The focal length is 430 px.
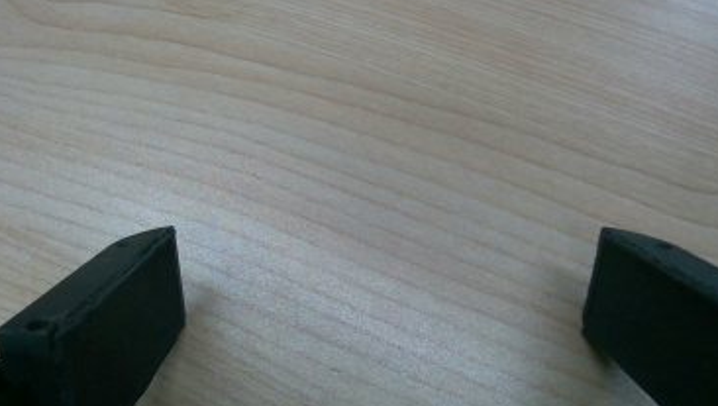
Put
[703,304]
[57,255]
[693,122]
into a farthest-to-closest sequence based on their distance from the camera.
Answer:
[693,122] → [57,255] → [703,304]

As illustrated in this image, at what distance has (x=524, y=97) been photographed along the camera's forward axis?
0.426ft

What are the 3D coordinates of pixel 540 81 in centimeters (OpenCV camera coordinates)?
(5.5, -3.7, 13.3)

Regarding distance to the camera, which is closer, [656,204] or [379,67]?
[656,204]

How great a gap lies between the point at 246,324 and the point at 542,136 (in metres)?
0.10

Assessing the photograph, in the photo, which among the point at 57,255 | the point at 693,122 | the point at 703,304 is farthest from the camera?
the point at 693,122

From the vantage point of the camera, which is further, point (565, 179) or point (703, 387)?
point (565, 179)

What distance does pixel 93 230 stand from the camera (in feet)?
0.35

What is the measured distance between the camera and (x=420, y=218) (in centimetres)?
11.0

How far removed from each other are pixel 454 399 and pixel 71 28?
16.2 centimetres

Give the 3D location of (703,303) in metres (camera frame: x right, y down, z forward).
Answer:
(0.050, 0.015, 0.063)

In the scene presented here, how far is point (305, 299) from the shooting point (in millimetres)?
100

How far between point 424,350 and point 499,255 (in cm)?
3.0

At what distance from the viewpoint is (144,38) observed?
0.14 meters

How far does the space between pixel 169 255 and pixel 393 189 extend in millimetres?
60

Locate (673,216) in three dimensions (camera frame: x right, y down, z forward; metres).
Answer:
(0.081, 0.004, 0.112)

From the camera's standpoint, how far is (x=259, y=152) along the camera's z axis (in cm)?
11.9

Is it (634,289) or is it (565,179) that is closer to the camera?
(634,289)

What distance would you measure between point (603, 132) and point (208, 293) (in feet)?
0.38

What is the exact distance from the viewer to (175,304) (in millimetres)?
80

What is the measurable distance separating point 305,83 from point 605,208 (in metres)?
0.09

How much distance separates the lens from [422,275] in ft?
0.34

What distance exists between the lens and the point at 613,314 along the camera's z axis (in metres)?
0.08
